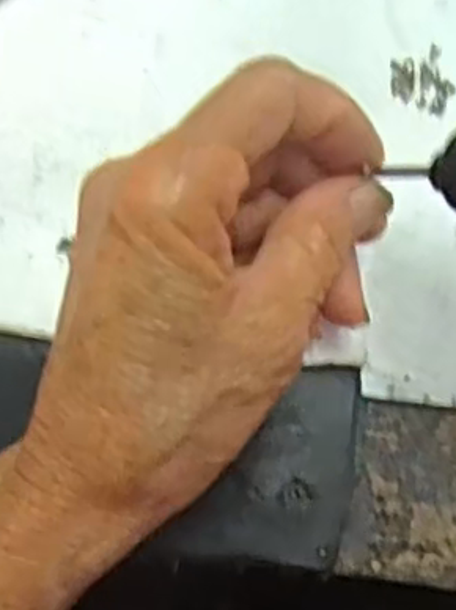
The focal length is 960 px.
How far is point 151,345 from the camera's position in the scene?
0.201 meters

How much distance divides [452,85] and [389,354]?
8.3 centimetres

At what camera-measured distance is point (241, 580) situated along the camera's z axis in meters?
0.367

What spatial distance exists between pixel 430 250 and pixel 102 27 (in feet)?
0.371

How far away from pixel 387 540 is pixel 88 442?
0.111 metres

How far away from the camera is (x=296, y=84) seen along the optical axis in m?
0.217

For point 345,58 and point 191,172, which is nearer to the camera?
point 191,172

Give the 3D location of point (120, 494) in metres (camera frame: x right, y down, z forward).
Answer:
(-0.023, 0.040, 0.202)

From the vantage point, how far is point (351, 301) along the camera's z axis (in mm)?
255

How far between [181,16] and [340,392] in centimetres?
11.7

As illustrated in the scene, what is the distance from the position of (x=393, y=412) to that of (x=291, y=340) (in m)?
0.080

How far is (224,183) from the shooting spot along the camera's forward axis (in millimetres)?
205

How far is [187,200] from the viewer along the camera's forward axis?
0.654 feet

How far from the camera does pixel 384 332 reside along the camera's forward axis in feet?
0.909

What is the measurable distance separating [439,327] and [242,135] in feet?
0.326

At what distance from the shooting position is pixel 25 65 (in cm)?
27.5

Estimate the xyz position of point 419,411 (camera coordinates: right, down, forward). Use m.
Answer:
(0.056, 0.031, 0.280)

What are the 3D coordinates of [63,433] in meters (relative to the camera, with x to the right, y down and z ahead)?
(-0.035, 0.028, 0.205)

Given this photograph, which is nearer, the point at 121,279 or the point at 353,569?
the point at 121,279

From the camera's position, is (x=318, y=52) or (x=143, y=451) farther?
(x=318, y=52)

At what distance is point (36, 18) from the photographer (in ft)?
0.908
